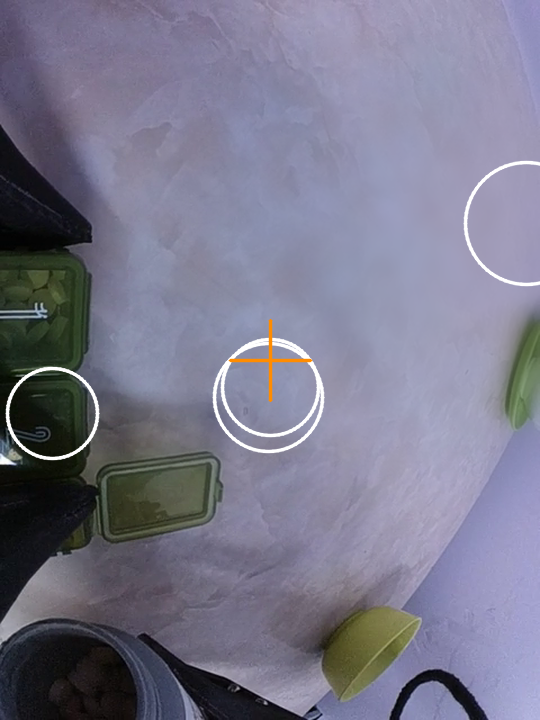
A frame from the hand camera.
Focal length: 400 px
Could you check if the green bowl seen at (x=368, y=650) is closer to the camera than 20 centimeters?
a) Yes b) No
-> b
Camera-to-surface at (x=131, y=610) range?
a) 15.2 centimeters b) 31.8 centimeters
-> a
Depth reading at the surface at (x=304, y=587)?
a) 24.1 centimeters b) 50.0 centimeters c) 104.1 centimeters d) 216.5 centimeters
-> a
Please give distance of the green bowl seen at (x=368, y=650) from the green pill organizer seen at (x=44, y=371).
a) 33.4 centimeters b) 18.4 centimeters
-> a
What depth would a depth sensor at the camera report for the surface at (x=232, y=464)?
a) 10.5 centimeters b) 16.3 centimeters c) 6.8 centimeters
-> b
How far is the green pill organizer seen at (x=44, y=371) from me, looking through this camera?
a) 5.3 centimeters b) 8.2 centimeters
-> b
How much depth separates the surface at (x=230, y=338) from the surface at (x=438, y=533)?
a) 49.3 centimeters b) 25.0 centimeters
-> b
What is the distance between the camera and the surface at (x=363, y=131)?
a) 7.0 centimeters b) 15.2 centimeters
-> b
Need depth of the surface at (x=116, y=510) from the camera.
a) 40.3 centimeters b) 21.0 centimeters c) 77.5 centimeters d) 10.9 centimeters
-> d
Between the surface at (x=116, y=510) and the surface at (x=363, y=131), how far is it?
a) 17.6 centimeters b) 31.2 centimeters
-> a
